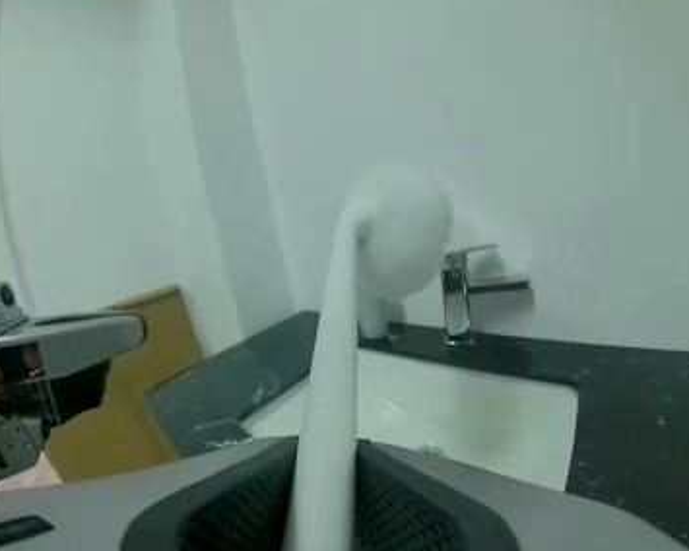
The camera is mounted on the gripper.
Query: Checking: how far is the cleaning brush at [325, 433] from my camera right now, in m? Reply in plain English.
Result: Along the camera's viewing axis, the cleaning brush at [325, 433] is 0.096 m out.
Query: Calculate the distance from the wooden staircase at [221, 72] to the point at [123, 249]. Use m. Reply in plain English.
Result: The camera can't see the wooden staircase from here.
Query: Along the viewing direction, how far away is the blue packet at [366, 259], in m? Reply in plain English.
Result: I don't see the blue packet anywhere in the frame.
Query: In this picture, how far from the camera is the point at [276, 383], in m? Reply in plain English.
Result: The point at [276, 383] has a depth from the camera of 0.587 m.
